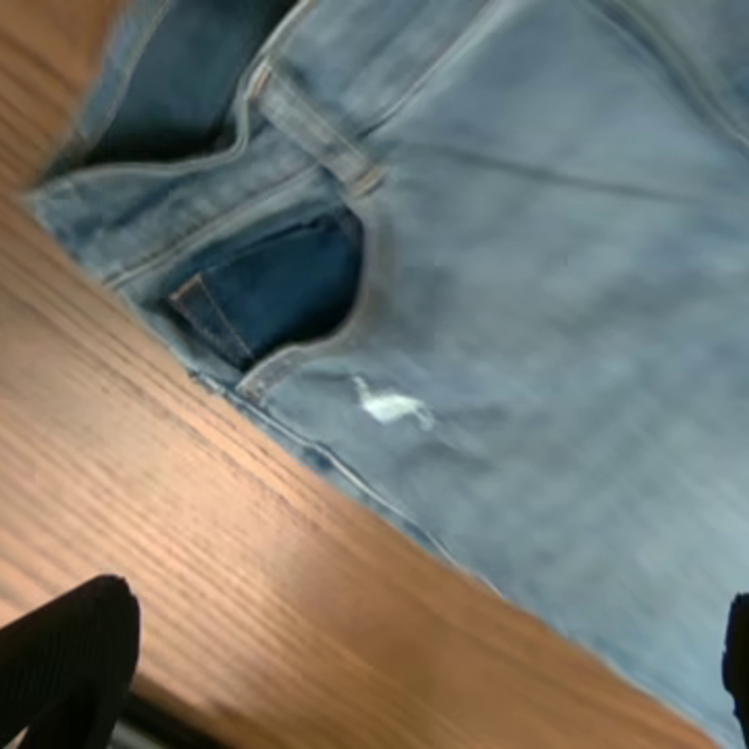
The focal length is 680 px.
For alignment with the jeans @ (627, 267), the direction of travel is right.
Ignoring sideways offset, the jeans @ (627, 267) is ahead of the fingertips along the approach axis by 0.19 m.
